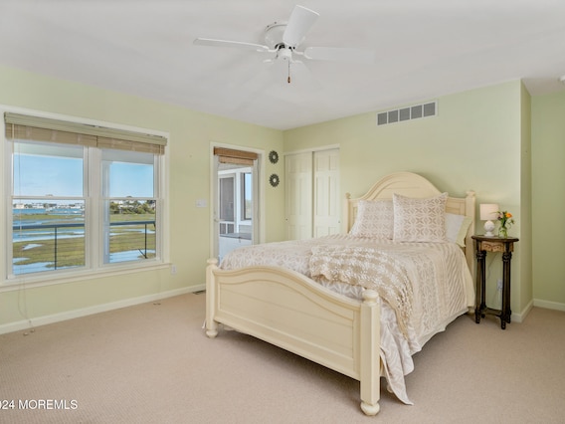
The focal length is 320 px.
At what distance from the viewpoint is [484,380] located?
2.12 m

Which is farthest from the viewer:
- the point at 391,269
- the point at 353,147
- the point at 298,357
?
the point at 353,147

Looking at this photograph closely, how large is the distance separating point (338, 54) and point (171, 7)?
3.86ft

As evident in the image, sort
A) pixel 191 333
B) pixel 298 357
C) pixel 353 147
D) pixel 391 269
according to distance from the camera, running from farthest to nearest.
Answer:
1. pixel 353 147
2. pixel 191 333
3. pixel 298 357
4. pixel 391 269

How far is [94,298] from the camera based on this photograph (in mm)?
3700

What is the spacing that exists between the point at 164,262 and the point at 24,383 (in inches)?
83.0

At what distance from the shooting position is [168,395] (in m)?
2.05

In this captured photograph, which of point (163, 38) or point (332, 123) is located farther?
point (332, 123)

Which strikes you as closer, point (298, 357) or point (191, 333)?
point (298, 357)

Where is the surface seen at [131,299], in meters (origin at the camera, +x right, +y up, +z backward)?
(-1.81, -1.05, -3.96)

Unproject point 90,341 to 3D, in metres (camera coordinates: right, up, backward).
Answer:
(-1.69, -1.14, -2.90)

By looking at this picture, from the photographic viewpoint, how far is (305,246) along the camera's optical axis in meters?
3.06

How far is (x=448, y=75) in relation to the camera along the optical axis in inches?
124

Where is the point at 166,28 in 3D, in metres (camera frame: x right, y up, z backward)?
(-0.86, 1.37, -2.43)

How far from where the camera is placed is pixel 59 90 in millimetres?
3456

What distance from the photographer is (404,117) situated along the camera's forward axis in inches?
162

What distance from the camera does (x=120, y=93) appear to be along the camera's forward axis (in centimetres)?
386

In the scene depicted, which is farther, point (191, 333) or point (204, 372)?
point (191, 333)

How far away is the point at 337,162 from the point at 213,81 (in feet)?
7.49

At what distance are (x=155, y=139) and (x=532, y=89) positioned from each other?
447 centimetres

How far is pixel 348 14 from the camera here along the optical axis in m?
2.18

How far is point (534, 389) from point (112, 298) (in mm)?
4045

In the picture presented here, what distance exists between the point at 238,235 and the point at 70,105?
2.92 m
